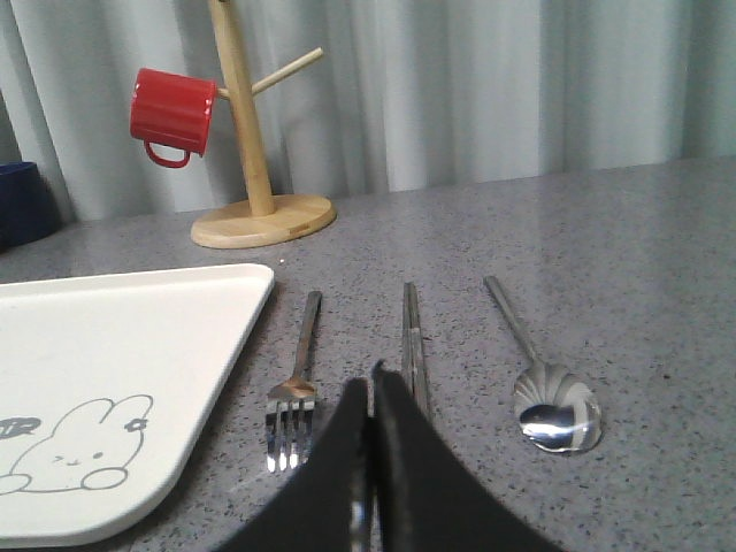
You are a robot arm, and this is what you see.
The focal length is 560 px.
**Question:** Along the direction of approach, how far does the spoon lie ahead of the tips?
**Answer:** 12.5 cm

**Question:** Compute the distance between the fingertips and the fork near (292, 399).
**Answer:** 16.0 cm

